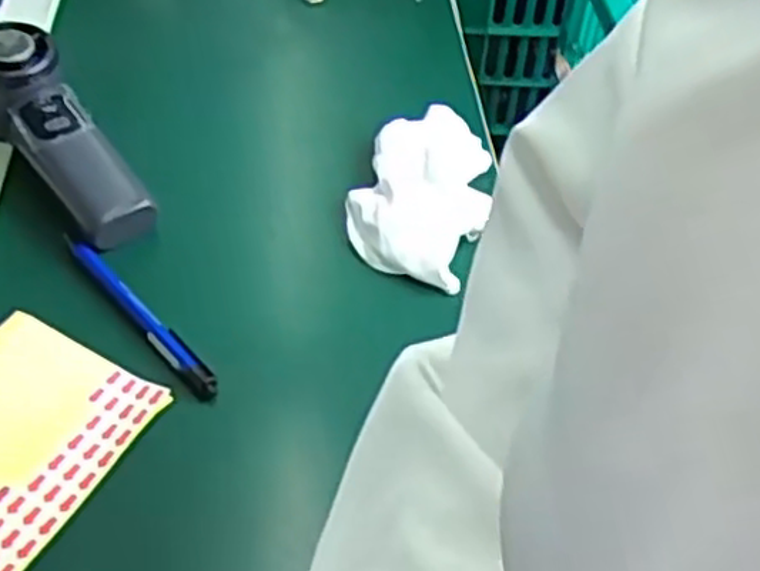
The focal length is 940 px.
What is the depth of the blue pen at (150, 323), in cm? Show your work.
Edge pixels: (71, 240), (215, 398)
True size across the view ≈ 11.0 cm
Size in pixels = √((215 - 71)² + (398 - 240)²) = 214 px
Depth = focal length × true size / size in pixels = 940 × 11.0 / 214 = 48.3 cm
